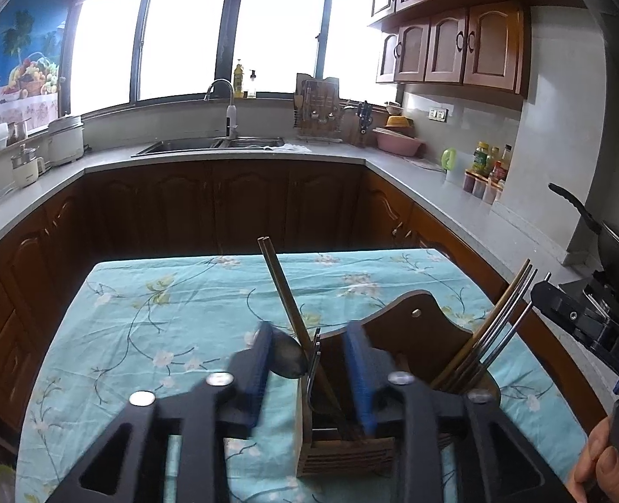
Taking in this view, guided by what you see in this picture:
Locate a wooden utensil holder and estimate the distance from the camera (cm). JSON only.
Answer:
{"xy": [396, 332], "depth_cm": 17.0}

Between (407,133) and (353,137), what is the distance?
398 mm

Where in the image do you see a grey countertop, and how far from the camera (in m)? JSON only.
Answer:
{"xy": [448, 198], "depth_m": 0.848}

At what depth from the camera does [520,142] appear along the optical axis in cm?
65.5

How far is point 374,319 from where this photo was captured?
165mm

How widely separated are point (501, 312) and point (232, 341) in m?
0.308

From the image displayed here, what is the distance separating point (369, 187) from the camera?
1.207 m

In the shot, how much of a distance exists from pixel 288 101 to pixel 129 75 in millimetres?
1219

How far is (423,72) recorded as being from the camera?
3.421 ft

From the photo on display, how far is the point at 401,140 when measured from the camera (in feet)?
4.797

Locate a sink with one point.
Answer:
(210, 144)

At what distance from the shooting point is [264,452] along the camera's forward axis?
0.678ft

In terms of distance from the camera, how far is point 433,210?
74.9cm

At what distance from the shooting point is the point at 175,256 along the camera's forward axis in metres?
1.296

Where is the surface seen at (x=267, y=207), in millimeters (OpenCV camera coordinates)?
(-203, -215, 1271)

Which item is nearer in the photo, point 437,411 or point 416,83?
point 437,411

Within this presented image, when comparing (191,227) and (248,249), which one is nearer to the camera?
(191,227)

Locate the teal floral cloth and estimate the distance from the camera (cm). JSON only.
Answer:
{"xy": [167, 302], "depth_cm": 36.6}

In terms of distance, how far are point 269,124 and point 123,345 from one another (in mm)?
1606

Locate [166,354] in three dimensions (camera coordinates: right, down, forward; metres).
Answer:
(-0.184, 0.131, 0.289)

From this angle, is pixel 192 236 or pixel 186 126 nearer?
pixel 192 236

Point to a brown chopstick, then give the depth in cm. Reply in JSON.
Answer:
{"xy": [282, 293], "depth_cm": 15.3}

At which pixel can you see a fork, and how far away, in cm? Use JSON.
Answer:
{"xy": [315, 354], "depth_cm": 15.4}
